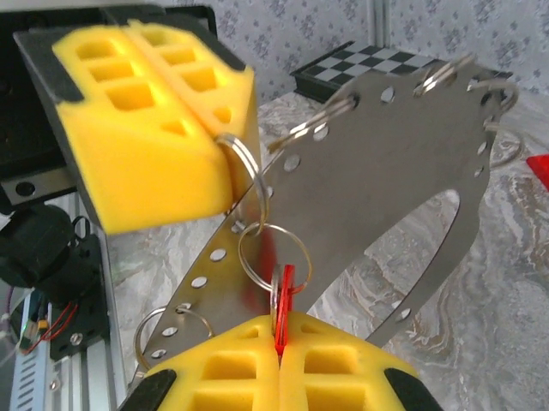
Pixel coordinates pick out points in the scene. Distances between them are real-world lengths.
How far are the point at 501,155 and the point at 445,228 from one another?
0.158 meters

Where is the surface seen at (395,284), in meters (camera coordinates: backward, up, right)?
(-0.365, -0.086, 0.131)

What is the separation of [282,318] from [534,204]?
0.441 meters

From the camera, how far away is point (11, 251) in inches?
13.76

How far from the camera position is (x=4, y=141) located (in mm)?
111

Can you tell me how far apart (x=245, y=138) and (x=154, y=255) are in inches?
17.62

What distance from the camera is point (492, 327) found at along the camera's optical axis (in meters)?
0.312

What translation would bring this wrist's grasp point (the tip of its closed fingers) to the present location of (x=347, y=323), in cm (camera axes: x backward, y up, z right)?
(-25.5, -8.7, 7.4)

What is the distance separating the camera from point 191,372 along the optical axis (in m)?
0.064

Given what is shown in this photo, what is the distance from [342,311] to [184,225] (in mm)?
275

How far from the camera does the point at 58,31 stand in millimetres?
90

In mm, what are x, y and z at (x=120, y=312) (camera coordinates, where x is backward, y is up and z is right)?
(-427, -137, -199)

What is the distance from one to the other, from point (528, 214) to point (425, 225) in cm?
11.4

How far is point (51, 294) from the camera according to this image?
0.416 meters

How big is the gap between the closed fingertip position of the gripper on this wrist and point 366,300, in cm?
29.1

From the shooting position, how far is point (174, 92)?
80mm

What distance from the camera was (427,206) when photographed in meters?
0.430

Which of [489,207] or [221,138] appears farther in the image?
[489,207]

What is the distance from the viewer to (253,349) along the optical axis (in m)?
0.072

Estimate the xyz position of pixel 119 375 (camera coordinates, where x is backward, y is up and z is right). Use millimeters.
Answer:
(-367, -188, -172)

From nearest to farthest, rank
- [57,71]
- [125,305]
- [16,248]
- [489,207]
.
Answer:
[57,71]
[16,248]
[489,207]
[125,305]

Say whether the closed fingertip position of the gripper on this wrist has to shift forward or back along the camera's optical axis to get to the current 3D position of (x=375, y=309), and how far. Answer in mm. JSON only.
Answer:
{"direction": "forward", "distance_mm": 258}

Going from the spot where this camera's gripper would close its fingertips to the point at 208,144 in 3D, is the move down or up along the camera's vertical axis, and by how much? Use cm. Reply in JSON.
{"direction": "up", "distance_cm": 4.8}

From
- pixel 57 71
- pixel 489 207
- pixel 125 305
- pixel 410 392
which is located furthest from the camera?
pixel 125 305

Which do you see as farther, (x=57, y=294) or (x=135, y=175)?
(x=57, y=294)

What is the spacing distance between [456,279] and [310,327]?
0.330 m
